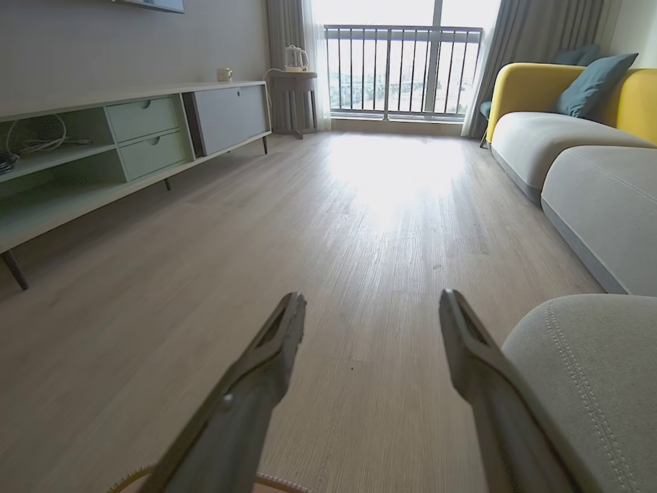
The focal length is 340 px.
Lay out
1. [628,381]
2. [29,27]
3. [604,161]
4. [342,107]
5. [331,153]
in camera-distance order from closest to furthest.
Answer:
[628,381], [604,161], [29,27], [331,153], [342,107]

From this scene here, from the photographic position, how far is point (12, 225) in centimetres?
113.9

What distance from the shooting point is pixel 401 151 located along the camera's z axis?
271.9 centimetres

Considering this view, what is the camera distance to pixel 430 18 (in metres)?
3.099

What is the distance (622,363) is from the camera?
30.3cm

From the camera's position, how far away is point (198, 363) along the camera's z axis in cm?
82.9

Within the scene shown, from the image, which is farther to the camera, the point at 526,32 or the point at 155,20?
the point at 526,32

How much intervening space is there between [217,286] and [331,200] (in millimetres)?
820

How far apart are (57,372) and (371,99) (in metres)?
3.468

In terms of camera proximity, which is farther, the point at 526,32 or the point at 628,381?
the point at 526,32

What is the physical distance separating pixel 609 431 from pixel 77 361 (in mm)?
1035

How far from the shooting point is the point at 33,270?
1262mm

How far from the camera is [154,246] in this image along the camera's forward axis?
1.375 meters

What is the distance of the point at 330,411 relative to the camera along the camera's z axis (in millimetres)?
687

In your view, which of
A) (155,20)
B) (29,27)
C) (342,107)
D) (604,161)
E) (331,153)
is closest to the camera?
(604,161)

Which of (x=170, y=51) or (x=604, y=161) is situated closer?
(x=604, y=161)

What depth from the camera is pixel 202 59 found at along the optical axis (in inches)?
94.44

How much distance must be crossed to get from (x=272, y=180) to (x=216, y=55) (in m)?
1.202

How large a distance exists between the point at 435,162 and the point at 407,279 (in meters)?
1.564

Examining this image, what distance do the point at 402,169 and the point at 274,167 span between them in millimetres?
868

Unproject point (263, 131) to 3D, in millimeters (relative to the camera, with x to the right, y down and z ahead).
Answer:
(-474, -853, 2570)

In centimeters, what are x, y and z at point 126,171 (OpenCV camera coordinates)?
(-81.8, -30.7, 146.9)

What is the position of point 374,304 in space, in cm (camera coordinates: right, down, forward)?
(13.7, 17.1, 98.4)
